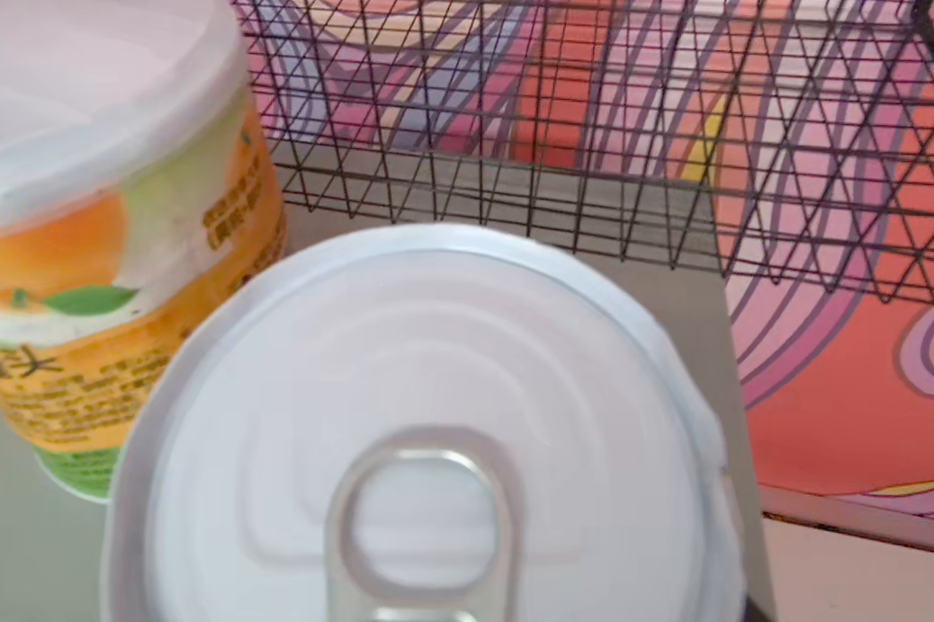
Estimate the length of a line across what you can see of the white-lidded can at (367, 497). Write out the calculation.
True size ≈ 7.6 cm
Endpoints: (112, 497), (732, 497)
Size in pixels = 732 − 112 = 620 px
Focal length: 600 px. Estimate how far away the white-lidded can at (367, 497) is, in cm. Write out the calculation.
Distance from the camera = focal length × true size ÷ size in pixels = 600 × 7.6 ÷ 620 = 7.4 cm
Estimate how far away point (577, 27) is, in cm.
32.6
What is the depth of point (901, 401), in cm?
42.2
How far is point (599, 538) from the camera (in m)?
0.069
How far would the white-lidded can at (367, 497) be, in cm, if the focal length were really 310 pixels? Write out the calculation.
Distance from the camera = focal length × true size ÷ size in pixels = 310 × 7.6 ÷ 620 = 3.8 cm
